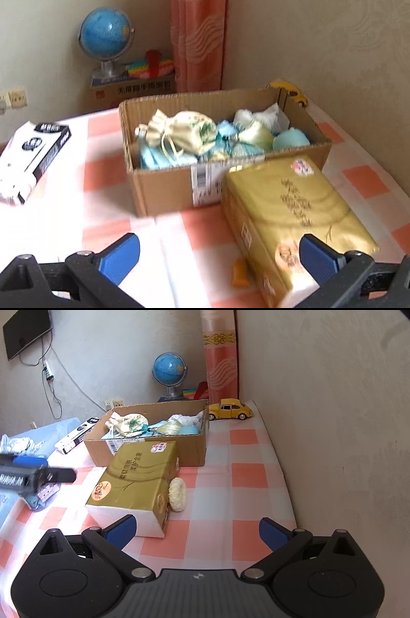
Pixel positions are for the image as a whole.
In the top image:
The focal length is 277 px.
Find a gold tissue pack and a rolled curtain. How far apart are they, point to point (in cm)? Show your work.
Gold tissue pack: pixel (289, 211), depth ~ 22.3 cm
Rolled curtain: pixel (199, 8), depth ~ 72.2 cm
Offset across the image ~ 53.6 cm
Depth offset = 72.2 - 22.3 = 49.9 cm
Total distance = sqrt(offset across the image**2 + depth offset**2) = sqrt(53.6**2 + 49.9**2) = 73.2 cm
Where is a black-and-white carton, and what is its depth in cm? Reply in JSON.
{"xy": [27, 160], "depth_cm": 31.7}
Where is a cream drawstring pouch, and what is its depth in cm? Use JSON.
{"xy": [182, 132], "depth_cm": 28.8}
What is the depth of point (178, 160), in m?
0.29
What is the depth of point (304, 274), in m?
0.18
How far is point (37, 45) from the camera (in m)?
0.91
